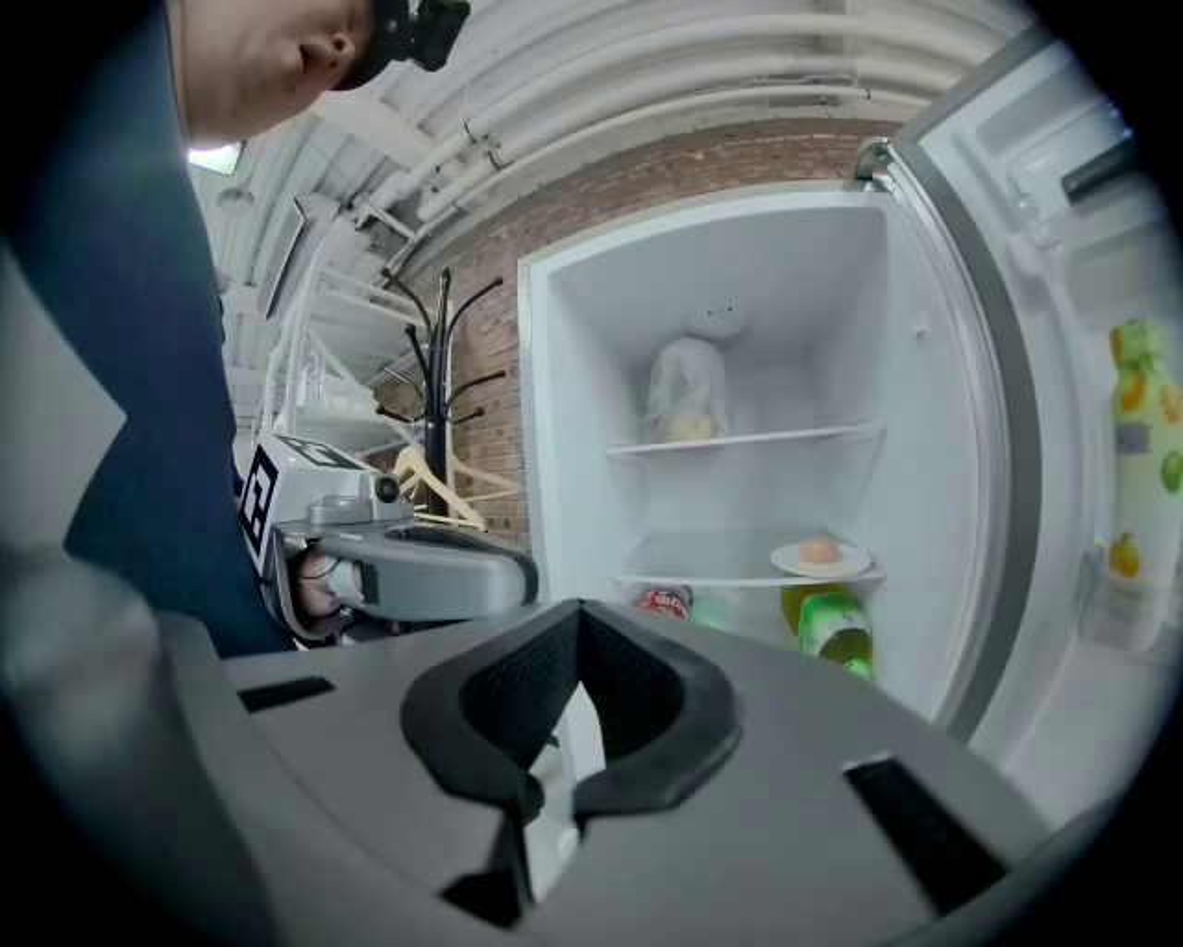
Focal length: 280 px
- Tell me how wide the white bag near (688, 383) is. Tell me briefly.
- The white bag near (688, 383): about 13.6 cm.
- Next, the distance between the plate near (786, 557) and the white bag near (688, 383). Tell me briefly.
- Roughly 33.0 cm.
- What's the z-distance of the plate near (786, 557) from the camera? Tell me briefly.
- 37.5 cm or so.
